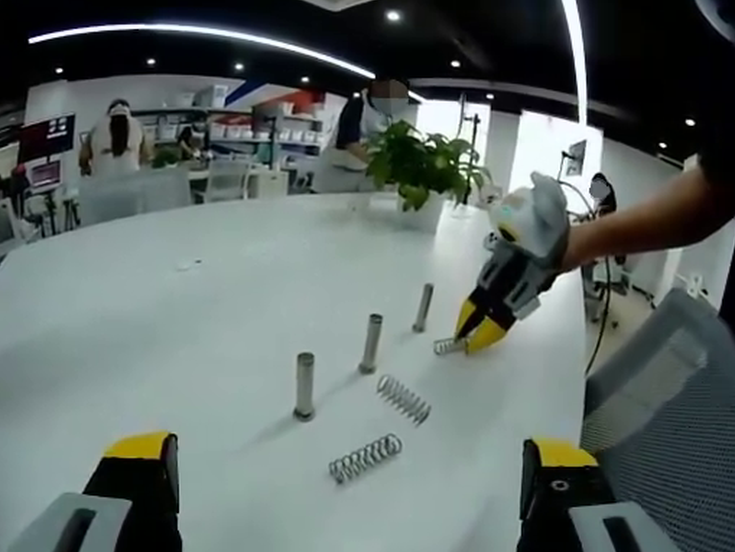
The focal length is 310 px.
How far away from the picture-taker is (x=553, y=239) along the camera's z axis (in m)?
0.25

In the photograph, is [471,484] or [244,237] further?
[244,237]

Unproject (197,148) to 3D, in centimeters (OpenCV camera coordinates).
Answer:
(-228.7, -179.5, 343.6)

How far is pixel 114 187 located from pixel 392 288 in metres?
1.00

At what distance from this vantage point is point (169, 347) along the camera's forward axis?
257 millimetres

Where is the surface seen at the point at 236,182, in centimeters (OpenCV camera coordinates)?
(-131.8, -96.7, 279.7)

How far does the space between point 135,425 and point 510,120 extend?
18.927 ft

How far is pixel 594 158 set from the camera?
11.731ft

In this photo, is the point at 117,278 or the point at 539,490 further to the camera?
the point at 117,278

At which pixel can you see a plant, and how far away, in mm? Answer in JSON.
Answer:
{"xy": [425, 164], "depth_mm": 841}

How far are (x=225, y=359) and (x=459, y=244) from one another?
2.307ft

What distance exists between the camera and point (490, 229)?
1.20 metres

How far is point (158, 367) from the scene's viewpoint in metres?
0.23

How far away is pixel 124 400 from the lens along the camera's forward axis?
0.585 ft

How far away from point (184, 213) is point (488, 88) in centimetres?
542.3

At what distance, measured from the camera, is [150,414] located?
17.6 centimetres

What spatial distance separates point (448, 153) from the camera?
2.717 ft

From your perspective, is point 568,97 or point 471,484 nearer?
point 471,484
